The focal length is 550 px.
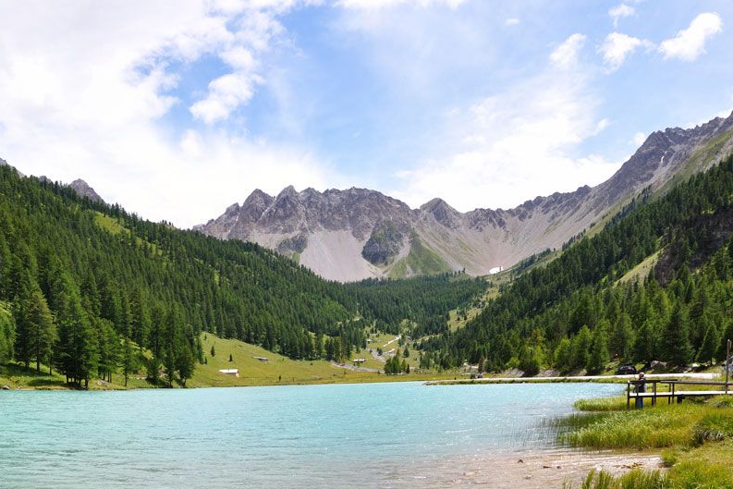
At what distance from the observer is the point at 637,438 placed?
30.9 metres

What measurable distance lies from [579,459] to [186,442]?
25565mm

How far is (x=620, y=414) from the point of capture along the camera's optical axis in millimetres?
39919

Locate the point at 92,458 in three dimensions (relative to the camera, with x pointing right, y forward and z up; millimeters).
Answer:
(-15279, 30448, -11949)

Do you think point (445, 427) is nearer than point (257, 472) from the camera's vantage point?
No

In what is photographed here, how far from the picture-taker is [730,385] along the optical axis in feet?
152

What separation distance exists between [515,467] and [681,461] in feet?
23.4

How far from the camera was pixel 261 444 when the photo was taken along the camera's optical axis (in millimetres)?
37117

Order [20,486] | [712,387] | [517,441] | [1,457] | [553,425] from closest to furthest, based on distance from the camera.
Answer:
1. [20,486]
2. [1,457]
3. [517,441]
4. [553,425]
5. [712,387]

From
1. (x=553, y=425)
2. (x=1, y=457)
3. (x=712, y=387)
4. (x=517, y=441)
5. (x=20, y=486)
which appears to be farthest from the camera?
(x=712, y=387)

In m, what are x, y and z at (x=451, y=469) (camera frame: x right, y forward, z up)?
(4.06, 26.70, -10.77)

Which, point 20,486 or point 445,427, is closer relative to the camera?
point 20,486

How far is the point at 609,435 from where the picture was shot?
3197 centimetres

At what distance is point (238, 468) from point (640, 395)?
32805 millimetres

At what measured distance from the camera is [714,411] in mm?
30335

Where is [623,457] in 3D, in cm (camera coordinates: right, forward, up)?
(1237, 2704, -1024)

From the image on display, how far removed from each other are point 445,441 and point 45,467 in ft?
77.0

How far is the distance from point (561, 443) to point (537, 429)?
792 centimetres

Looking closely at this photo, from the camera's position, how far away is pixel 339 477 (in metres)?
25.3

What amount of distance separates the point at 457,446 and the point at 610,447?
865 cm

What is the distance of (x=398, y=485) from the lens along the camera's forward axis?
23122 millimetres

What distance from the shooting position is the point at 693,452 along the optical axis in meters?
24.0
